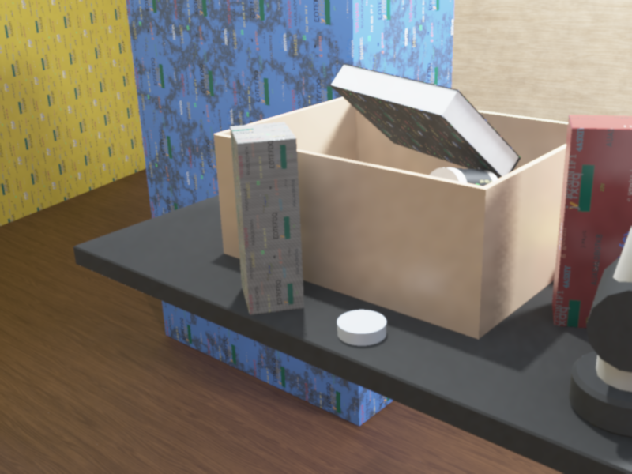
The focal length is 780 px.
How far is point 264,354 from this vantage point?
2414 millimetres

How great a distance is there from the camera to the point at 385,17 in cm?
189.2

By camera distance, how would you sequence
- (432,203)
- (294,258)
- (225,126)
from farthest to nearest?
1. (225,126)
2. (294,258)
3. (432,203)

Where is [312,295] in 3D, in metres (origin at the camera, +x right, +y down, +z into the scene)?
(-0.004, 0.072, 0.952)

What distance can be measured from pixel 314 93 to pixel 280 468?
3.225 feet

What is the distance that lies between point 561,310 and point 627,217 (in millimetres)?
125

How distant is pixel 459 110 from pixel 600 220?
0.662ft

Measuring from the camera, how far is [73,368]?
2576mm

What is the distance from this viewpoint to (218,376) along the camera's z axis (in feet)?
8.201

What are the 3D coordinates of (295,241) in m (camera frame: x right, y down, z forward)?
(-0.023, 0.005, 0.888)

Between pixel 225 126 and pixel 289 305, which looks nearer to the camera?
pixel 289 305

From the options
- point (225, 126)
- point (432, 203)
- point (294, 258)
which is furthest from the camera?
point (225, 126)

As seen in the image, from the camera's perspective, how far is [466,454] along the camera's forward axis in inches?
82.40

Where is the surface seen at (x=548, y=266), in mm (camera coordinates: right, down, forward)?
(283, 36, 947)

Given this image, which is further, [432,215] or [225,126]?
[225,126]

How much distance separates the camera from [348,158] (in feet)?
4.091

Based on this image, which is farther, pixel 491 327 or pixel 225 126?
pixel 225 126

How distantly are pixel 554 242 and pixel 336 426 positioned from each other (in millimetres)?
1410

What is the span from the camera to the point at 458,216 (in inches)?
31.84

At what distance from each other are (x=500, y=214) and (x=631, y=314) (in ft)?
0.677

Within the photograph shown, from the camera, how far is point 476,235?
2.629ft

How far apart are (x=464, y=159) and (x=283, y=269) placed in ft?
0.929

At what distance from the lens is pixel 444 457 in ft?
6.836
